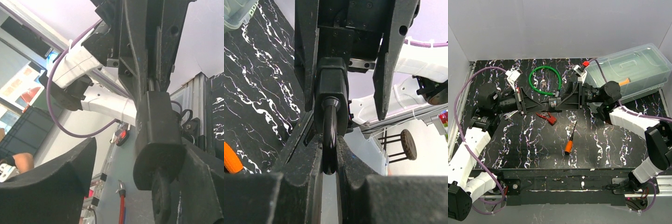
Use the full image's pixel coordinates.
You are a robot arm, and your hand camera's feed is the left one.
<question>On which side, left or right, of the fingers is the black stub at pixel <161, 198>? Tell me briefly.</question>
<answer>To line up with the black stub at pixel <161, 198>, the gripper must shift right.</answer>
